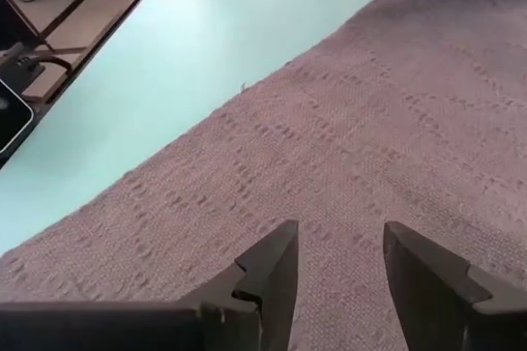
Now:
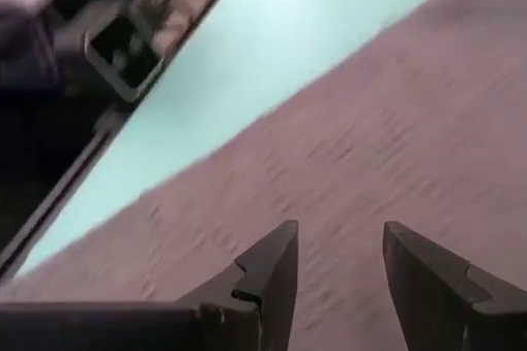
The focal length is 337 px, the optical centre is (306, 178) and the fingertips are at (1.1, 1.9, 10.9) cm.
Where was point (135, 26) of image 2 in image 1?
[1, 81]
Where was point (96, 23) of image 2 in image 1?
out of view
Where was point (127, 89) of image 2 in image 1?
out of view
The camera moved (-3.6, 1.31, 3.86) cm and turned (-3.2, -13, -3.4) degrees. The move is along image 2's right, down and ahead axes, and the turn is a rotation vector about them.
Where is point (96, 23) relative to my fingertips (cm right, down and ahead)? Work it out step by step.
Match in image 1: out of view, so can't triangulate
Depth by eye ≈ 19.6 cm
Right of the camera ≈ -12.4 cm
Down from the camera ≈ -9.2 cm
From the fingertips = (right, down, depth) − fingertips = (-12.4, -9.2, 19.6) − (1.1, 1.9, 10.9) = (-13.5, -11.1, 8.7) cm
If I closed now, would that point be between the fingertips? no
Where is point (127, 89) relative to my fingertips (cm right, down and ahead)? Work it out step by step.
Match in image 1: out of view, so can't triangulate
Depth by eye ≈ 21.8 cm
Right of the camera = (x − centre x) × depth ÷ focal length = (127 − 306) × 21.8 ÷ 337 = -11.6 cm
Down from the camera = (y − centre y) × depth ÷ focal length = (89 − 178) × 21.8 ÷ 337 = -5.8 cm
From the fingertips = (right, down, depth) − fingertips = (-11.6, -5.8, 21.8) − (1.1, 1.9, 10.9) = (-12.7, -7.7, 10.9) cm
If I closed now, would that point be between the fingertips? no
